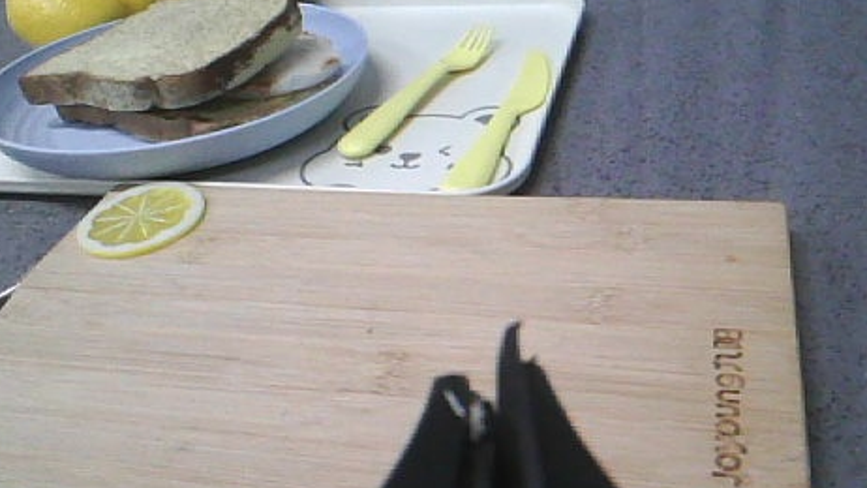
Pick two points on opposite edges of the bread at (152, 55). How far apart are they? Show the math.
Real size ≈ 15.3 cm
Opposite edges: (29, 72), (295, 37)
Apparent size = √((295 - 29)² + (72 - 37)²) = 268 px
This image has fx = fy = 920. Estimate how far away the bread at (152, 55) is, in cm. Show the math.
Depth = focal length × real size / apparent size = 920 × 15.3 / 268 = 52.5 cm
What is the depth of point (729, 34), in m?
0.585
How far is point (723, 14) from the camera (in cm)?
61.5
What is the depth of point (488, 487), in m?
0.092
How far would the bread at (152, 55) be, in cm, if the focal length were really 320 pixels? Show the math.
Depth = focal length × real size / apparent size = 320 × 15.3 / 268 = 18.3 cm
